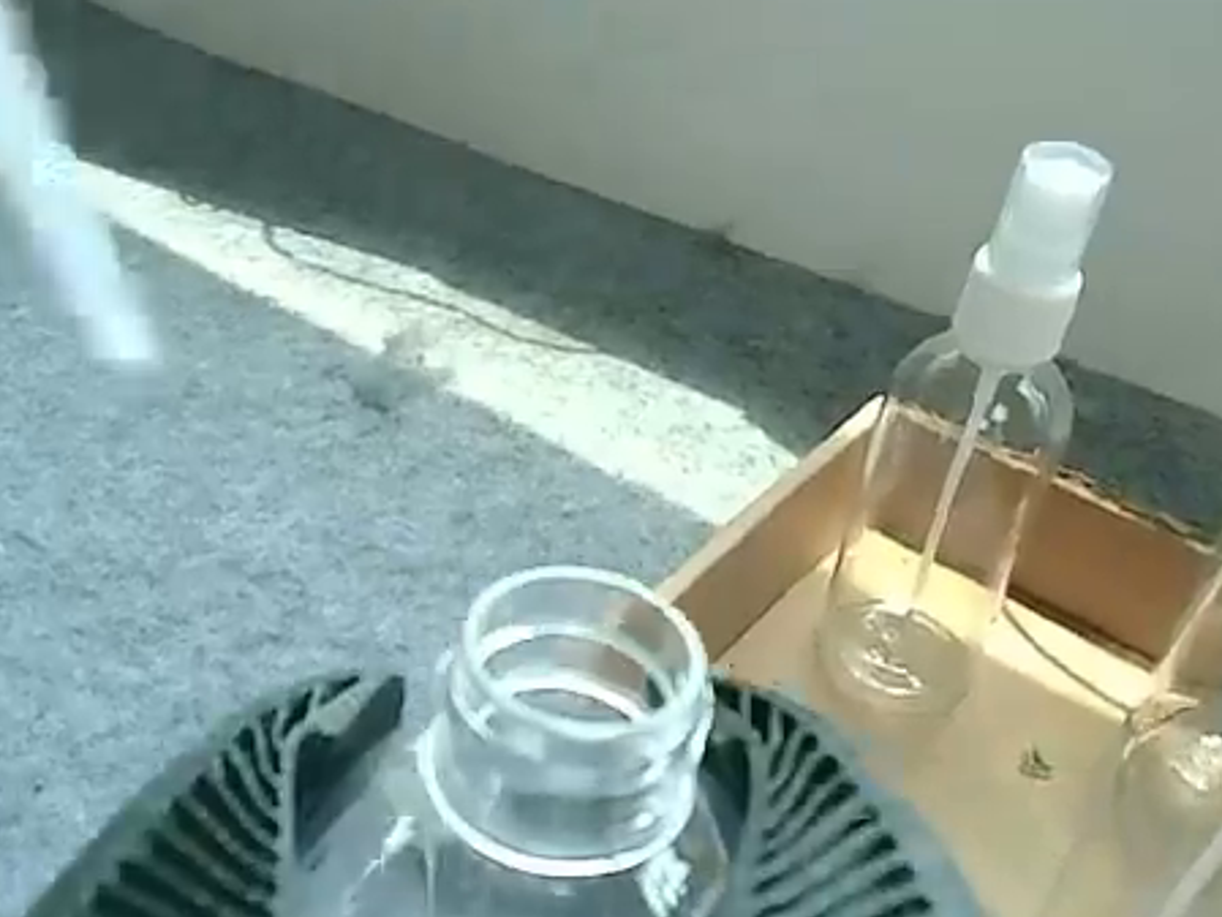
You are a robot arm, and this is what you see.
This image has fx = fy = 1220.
**With the white cap near column 1024, row 284 as the fixed target, is the box near column 1109, row 575 moved down or up in the image?**
up

**Looking at the gripper camera image, is the white cap near column 1024, row 284 wider than 3 centimeters? Reply YES or NO.**
NO

**hey, in this photo is the bottle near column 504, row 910 on the left or right side of the white cap near column 1024, row 284?**
left

**The box near column 1109, row 575 stays where it is. Does the bottle need to be moved left or right to reach it?**
right

**In terms of distance from the camera, is the white cap near column 1024, row 284 closer or farther than the bottle?**
farther

**Camera-relative depth: does the bottle move closer or farther to get to the box near column 1109, row 575?**
farther

